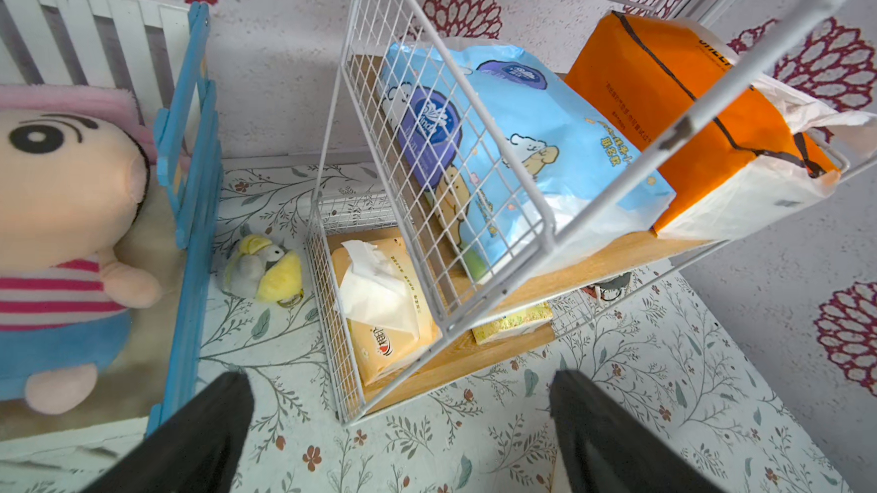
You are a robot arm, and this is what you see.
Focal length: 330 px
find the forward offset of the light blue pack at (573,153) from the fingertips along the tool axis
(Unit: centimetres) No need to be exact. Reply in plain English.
Measured along the approach axis, the fingertips are short of the light blue pack at (573,153) by 8 centimetres.

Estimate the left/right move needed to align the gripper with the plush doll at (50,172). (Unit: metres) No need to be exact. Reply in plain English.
With respect to the gripper tips, the lateral displacement of the plush doll at (50,172) is 0.21 metres to the left.

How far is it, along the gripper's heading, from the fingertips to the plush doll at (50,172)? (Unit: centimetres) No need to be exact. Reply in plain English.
The approach-axis offset between the TCP and the plush doll at (50,172) is 12 centimetres.

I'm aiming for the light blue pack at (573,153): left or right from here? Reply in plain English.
The side of the gripper that the light blue pack at (573,153) is on is the right.

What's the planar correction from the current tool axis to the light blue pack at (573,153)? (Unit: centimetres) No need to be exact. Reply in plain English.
In the gripper frame, pointing the fingers straight at the light blue pack at (573,153) calls for a shift of 7 centimetres to the right and 4 centimetres up.

